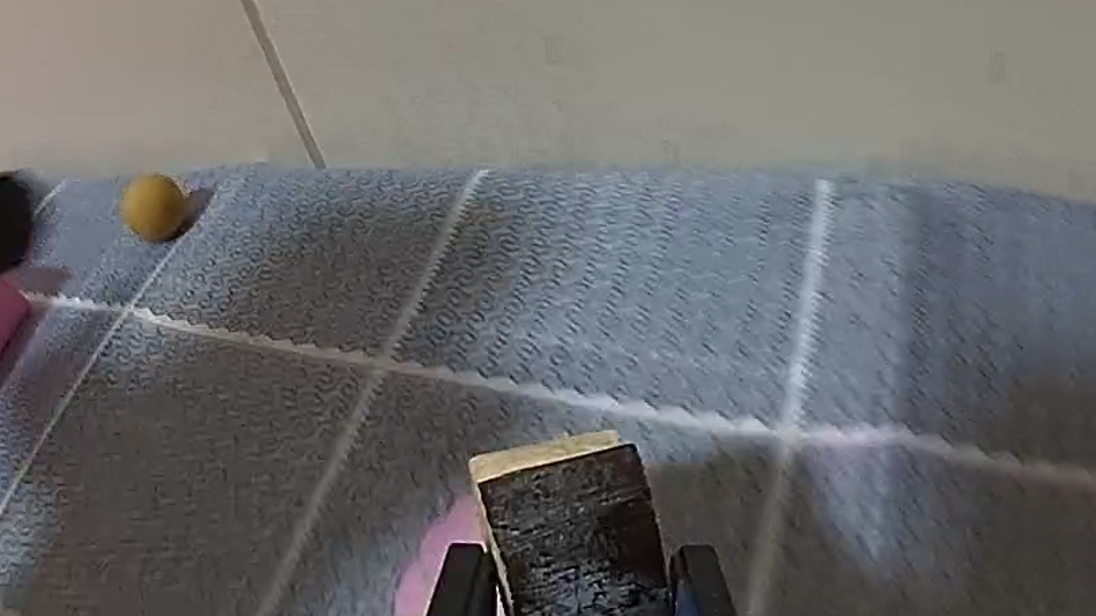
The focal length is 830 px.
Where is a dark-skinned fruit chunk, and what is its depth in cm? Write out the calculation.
Location: (573, 546)
Edge pixels: (494, 561), (659, 522)
Apparent size = √((659 - 494)² + (561 - 522)²) = 170 px
Physical size ≈ 2.4 cm
Depth = focal length · physical size / apparent size = 830 · 2.4 / 170 = 11.7 cm
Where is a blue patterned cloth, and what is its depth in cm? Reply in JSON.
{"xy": [1003, 377], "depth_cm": 18.7}
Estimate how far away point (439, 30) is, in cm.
24.0
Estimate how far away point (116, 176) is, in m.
0.33
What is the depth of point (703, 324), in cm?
21.5
